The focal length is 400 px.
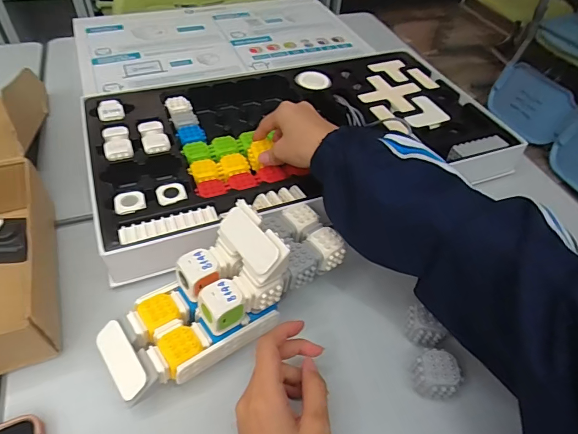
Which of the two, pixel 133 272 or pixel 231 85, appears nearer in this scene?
pixel 133 272

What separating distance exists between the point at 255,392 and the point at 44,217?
0.29 metres

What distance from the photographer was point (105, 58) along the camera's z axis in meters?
0.72

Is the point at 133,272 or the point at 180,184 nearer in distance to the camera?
the point at 133,272

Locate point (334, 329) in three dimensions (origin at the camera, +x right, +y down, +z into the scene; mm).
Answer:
(46, 112, 395)

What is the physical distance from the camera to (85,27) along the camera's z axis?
799 millimetres

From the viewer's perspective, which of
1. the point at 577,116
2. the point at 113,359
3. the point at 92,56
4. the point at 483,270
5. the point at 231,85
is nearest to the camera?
the point at 483,270

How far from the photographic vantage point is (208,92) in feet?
1.98

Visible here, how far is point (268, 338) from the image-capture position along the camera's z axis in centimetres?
31.0

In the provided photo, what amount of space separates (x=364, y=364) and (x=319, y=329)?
0.05 metres

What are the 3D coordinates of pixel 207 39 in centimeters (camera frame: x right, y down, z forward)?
(-15.9, -34.5, 77.5)

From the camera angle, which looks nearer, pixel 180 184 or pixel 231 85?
pixel 180 184

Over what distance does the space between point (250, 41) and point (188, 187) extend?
45.5cm

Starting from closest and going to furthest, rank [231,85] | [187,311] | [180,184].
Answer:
[187,311], [180,184], [231,85]

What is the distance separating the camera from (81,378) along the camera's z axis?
0.36 meters

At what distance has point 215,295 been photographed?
33.1cm

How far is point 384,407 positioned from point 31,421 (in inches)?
11.60

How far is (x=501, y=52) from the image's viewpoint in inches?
88.45

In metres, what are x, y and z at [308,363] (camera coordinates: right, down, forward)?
(0.016, 0.123, 0.333)

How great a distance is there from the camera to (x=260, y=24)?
842mm

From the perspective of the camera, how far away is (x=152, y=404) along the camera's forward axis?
13.75 inches

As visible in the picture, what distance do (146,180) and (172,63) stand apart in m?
0.35

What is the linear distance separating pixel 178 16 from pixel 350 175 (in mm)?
692
